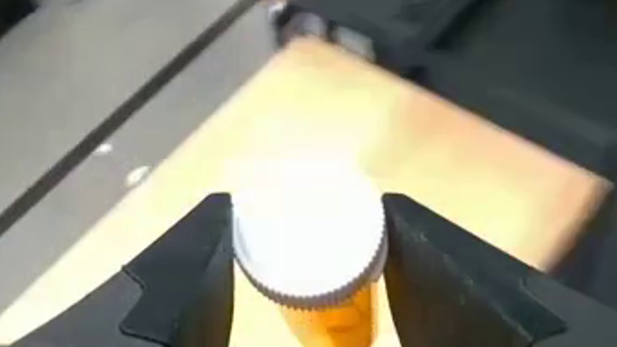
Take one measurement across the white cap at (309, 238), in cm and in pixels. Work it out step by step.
Real size ≈ 2.4 cm
Endpoints: (306, 159), (312, 307)
Size in the image = √((312 − 306)² + (307 − 159)²) = 148 px
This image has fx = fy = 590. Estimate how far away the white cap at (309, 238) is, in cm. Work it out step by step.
Depth = focal length × real size / size in the image = 590 × 2.4 / 148 = 9.6 cm
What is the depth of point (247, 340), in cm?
27.0
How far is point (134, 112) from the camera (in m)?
1.823
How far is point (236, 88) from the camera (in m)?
1.752
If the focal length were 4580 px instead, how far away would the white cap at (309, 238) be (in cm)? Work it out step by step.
Depth = focal length × real size / size in the image = 4580 × 2.4 / 148 = 74.3 cm
